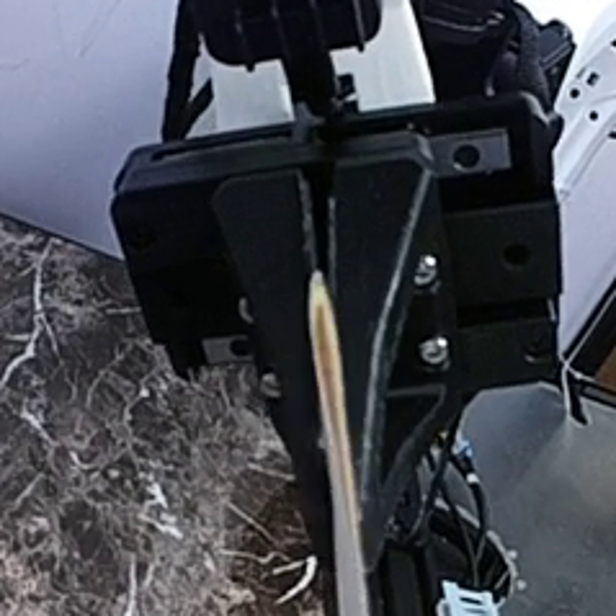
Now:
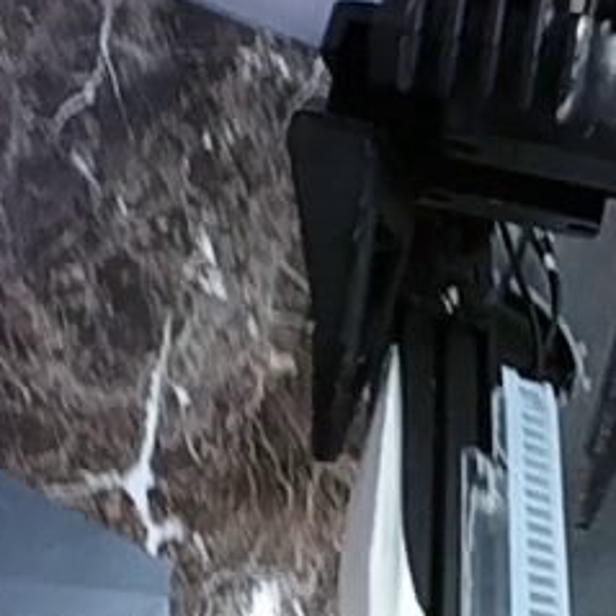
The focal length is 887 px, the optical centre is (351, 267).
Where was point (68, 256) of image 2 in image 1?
[30, 506]
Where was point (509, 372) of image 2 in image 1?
[448, 584]
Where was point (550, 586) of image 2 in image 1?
out of view
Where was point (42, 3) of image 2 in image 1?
out of view
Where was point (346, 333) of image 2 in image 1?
moved
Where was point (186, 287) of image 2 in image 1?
[145, 531]
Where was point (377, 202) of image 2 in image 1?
moved
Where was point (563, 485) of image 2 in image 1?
out of view
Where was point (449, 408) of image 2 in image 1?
out of view
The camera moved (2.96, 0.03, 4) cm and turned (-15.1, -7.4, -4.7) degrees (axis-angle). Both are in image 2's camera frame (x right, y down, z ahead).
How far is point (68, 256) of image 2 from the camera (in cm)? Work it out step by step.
In image 1: (30, 506)
Lens distortion: too large to triangulate
Estimated depth ≈ 46.0 cm
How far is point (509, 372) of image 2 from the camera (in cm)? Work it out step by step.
In image 1: (448, 584)
Lens distortion: too large to triangulate
Estimated depth ≈ 55.0 cm
